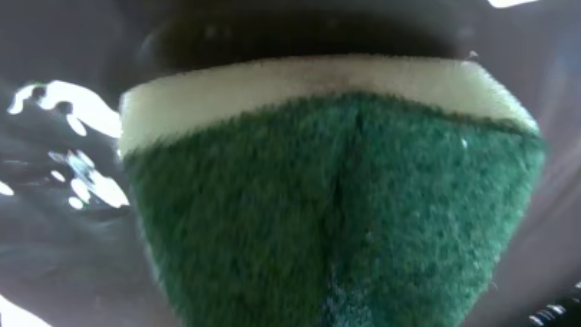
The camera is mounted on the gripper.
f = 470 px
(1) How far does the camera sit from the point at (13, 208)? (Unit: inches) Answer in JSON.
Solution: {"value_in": 3.8}
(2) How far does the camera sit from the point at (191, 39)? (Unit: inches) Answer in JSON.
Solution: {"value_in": 3.1}
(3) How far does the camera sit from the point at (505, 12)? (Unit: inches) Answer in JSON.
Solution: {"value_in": 3.1}
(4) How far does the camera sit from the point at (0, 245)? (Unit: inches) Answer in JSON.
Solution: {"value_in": 4.0}
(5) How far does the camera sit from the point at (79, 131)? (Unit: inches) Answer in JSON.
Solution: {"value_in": 3.5}
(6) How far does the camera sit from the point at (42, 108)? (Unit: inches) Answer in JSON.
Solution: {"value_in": 3.3}
